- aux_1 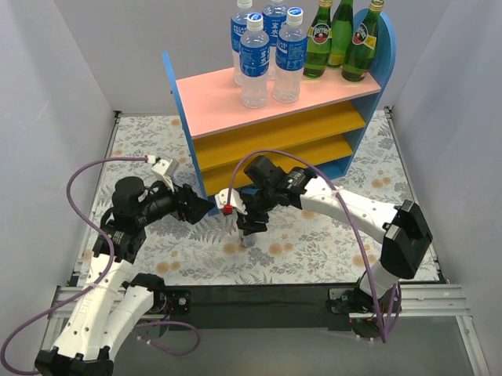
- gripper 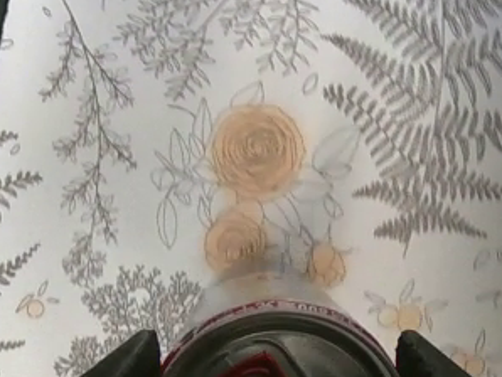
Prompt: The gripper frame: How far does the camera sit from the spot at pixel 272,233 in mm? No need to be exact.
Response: 284 millimeters

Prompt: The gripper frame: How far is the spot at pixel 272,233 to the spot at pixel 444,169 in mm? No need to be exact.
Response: 79 millimeters

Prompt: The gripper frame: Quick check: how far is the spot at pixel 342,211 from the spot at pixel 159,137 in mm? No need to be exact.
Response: 84 millimeters

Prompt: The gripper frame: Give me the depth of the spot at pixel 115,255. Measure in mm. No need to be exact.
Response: 285 millimeters

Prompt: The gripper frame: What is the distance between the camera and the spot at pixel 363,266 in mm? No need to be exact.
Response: 284 millimeters

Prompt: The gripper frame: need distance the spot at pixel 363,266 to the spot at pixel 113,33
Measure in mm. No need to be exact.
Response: 143 millimeters

